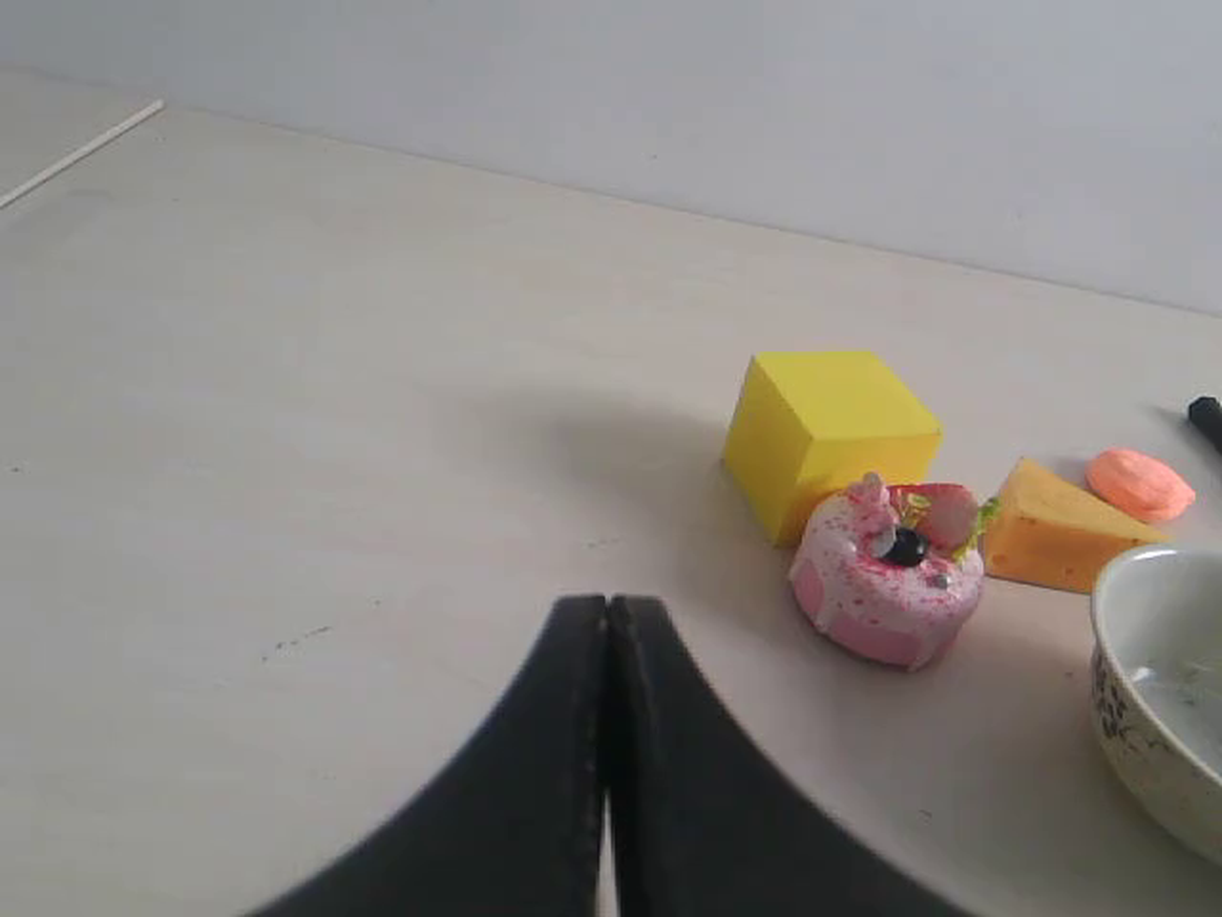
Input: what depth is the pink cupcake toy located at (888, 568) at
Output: approx. 33.0 cm
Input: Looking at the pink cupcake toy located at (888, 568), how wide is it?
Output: approx. 6.6 cm
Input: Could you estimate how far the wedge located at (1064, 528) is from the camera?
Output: approx. 38.6 cm
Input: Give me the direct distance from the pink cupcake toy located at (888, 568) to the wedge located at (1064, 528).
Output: approx. 10.4 cm
